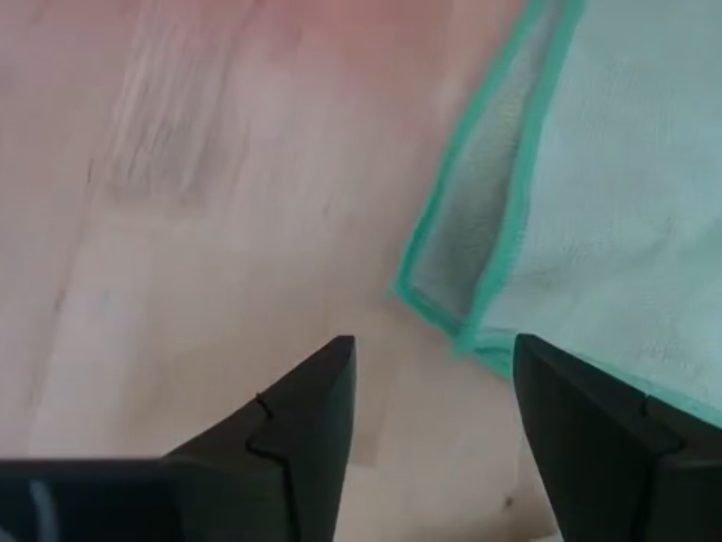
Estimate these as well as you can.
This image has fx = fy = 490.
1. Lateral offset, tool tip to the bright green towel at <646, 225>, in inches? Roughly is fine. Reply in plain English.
My estimate is 3 in right.
